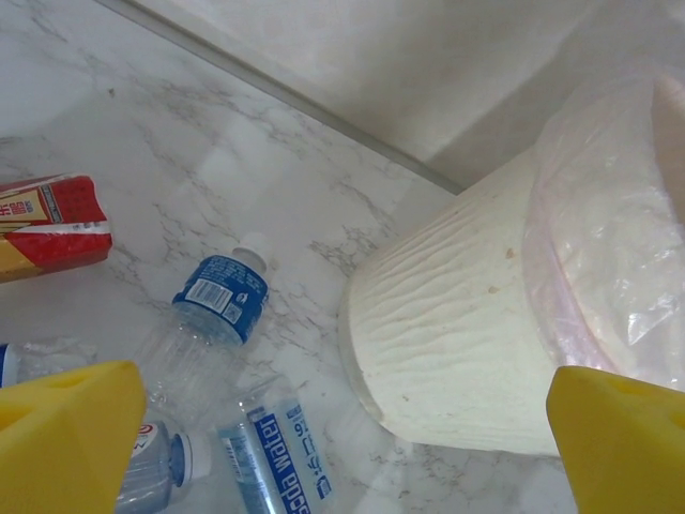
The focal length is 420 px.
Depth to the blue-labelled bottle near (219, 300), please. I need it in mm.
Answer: Close to 300 millimetres.
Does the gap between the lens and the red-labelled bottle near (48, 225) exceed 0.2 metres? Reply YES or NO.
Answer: YES
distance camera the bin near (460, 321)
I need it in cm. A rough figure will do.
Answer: 28 centimetres from the camera.
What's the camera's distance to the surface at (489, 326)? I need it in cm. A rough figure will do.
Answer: About 26 centimetres from the camera.
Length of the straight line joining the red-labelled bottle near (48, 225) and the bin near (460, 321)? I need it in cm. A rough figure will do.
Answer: Straight line: 27 centimetres.
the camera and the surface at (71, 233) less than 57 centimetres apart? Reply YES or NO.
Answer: YES
